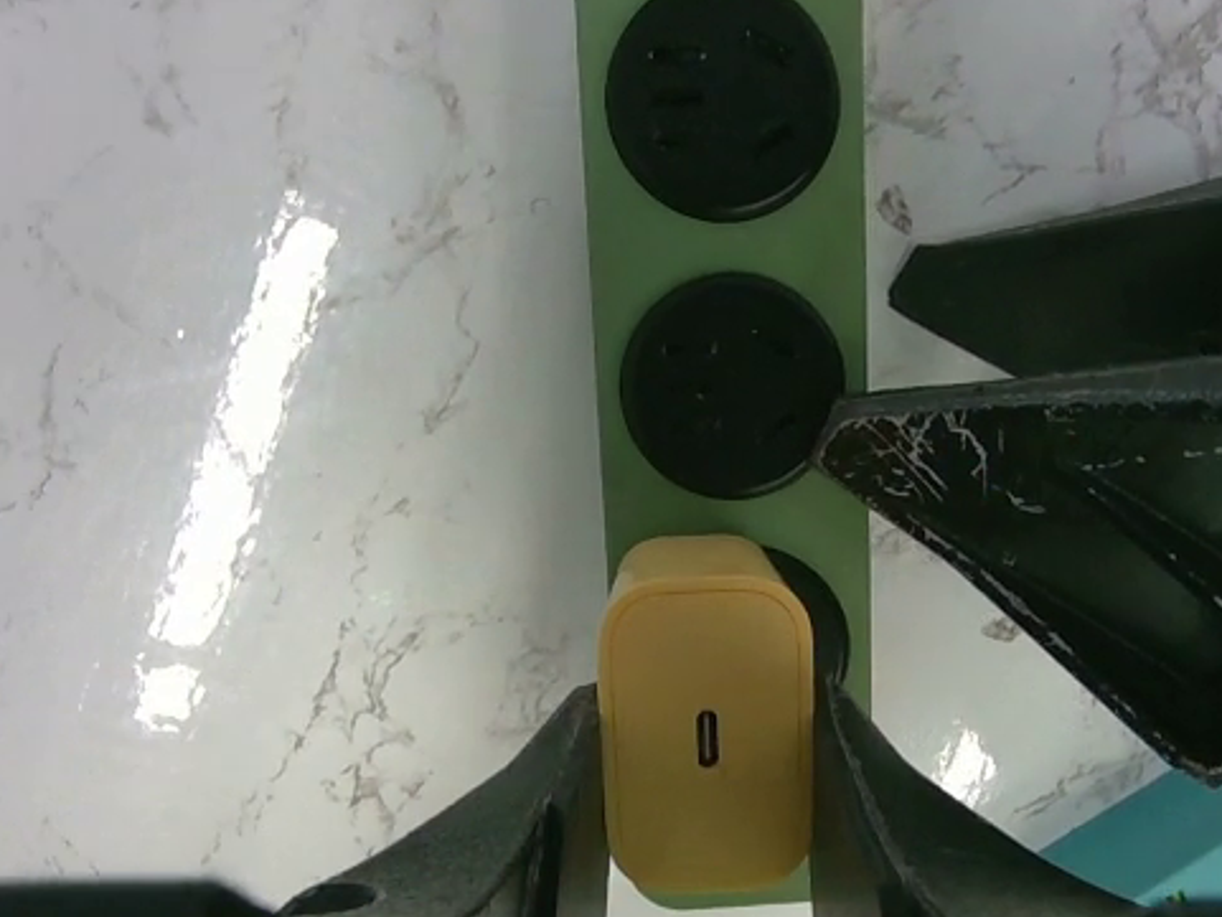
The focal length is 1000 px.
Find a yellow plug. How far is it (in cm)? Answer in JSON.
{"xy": [705, 689], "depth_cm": 12.9}
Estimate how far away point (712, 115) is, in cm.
15.4
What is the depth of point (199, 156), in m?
0.179
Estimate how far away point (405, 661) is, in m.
0.215
